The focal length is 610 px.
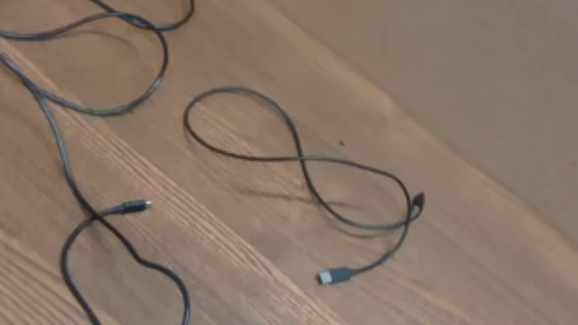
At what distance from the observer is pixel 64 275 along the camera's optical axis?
0.493 metres

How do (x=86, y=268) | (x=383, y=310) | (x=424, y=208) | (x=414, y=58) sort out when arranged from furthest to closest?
(x=414, y=58), (x=424, y=208), (x=383, y=310), (x=86, y=268)

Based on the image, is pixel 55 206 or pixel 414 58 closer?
pixel 55 206

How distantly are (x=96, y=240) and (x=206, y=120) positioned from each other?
0.214 metres

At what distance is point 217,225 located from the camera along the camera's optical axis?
605 millimetres

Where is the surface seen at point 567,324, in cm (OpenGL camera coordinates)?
(33.7, -19.8, -76.0)

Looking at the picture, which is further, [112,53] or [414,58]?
[414,58]

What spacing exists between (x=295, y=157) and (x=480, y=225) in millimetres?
264

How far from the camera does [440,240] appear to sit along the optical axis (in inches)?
29.41

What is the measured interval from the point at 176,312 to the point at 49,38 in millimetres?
344

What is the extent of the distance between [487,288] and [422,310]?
11.4 centimetres

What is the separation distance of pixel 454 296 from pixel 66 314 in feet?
1.418

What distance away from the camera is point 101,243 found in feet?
1.737

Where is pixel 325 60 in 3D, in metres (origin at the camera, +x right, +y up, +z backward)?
(0.047, 0.138, -0.869)

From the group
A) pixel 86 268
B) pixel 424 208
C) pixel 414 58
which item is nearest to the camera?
pixel 86 268

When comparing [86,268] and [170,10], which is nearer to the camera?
[86,268]

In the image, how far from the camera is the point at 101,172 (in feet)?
1.898

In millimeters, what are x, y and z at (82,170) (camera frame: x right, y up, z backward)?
(-199, -8, -570)

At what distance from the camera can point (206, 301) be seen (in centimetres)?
54.3

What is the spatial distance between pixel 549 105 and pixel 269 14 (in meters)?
0.384

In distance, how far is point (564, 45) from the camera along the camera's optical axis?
76.6 cm

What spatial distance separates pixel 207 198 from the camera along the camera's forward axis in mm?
620

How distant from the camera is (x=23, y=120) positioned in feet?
1.883
